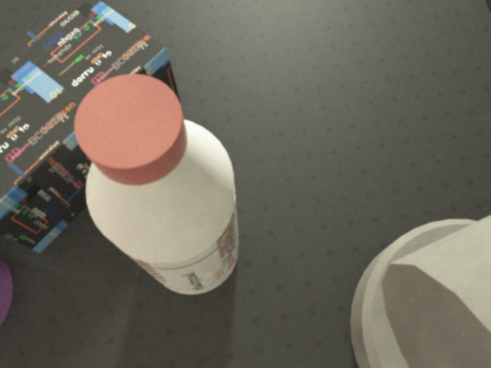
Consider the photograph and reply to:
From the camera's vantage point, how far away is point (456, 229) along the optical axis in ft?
0.789

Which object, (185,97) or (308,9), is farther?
(308,9)

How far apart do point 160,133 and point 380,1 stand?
28.4 centimetres

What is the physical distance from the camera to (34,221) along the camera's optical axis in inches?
9.67

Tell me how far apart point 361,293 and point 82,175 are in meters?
0.170

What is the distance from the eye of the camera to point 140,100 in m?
0.126

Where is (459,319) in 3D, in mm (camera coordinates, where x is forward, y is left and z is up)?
(136, -65, -42)

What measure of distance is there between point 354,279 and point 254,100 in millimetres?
138

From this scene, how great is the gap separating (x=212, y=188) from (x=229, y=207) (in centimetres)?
1.5

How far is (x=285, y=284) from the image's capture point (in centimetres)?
26.5

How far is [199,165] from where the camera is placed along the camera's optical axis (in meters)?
0.148

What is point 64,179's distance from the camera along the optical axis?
0.800 feet

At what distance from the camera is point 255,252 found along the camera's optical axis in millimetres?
272

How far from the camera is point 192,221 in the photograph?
0.504 feet

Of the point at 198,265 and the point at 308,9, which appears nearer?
the point at 198,265

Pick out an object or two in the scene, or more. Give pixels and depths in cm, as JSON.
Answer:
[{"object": "bottle", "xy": [160, 189], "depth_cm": 13.9}]

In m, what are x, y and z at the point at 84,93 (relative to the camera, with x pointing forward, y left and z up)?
(0.234, 0.085, 0.048)

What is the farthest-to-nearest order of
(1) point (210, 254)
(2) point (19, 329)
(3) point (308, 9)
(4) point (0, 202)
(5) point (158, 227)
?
(3) point (308, 9), (2) point (19, 329), (4) point (0, 202), (1) point (210, 254), (5) point (158, 227)
